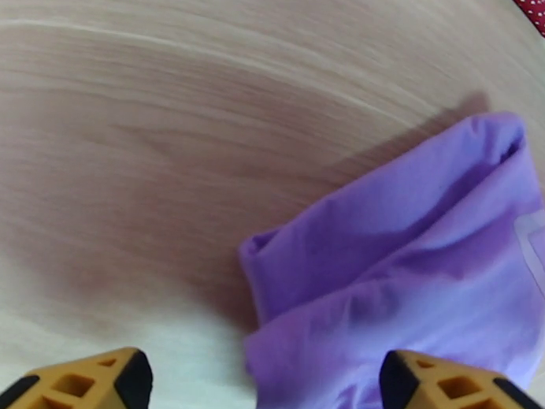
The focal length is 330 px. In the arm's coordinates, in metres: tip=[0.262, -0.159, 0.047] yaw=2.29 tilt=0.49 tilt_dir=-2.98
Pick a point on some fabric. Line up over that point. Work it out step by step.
Fabric: at (416, 259)
Where the gripper would land: (239, 318)
Offset right in the picture ≈ 0.074 m
Offset up in the picture ≈ 0.023 m
Picture right, in the arm's axes = (cos(yaw), sin(yaw)) = (cos(2.29), sin(2.29)) = (-0.659, 0.752)
Picture up, in the arm's axes = (-sin(yaw), cos(yaw)) = (-0.752, -0.659)
Move = offset right · picture right + offset up · picture up = 0.074 · (-0.659, 0.752) + 0.023 · (-0.752, -0.659) = (-0.066, 0.040) m
New position = tip + move = (0.262, -0.159) + (-0.066, 0.040) = (0.196, -0.119) m
Distance to move = √((-0.066)² + 0.040²) = 0.077 m
Lined up to begin with (within 0.02 m)? 0.077 ≥ 0.02, so no
